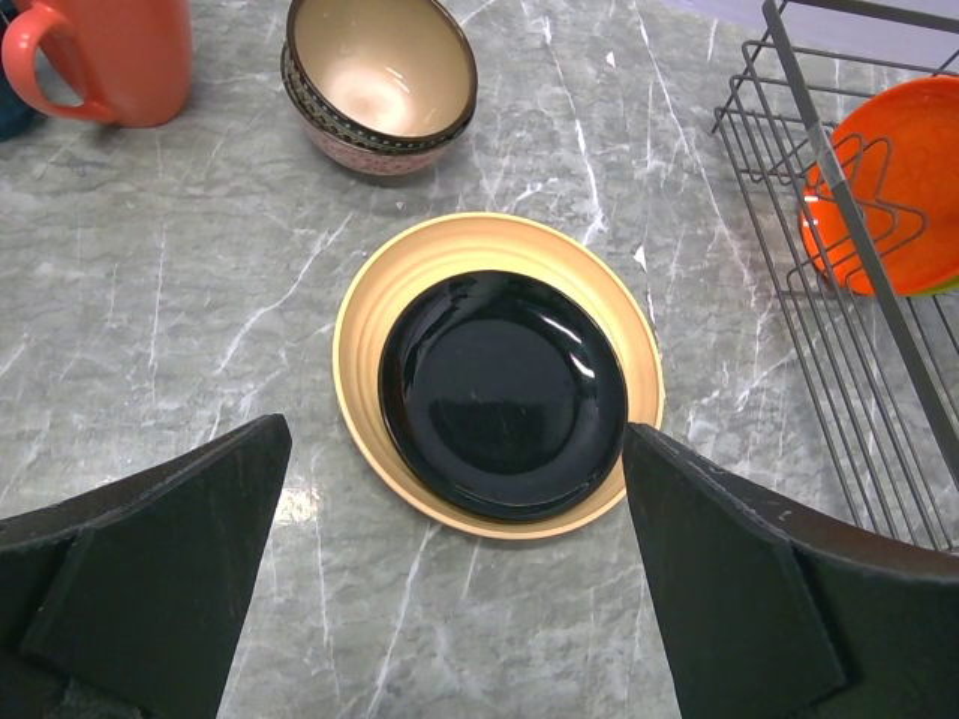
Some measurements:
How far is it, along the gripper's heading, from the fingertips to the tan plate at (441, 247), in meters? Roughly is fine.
roughly 0.21 m
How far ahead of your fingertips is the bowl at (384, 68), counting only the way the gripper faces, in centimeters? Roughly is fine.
roughly 31 cm
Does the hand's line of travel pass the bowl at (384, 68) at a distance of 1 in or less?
no
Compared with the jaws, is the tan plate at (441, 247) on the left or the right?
left
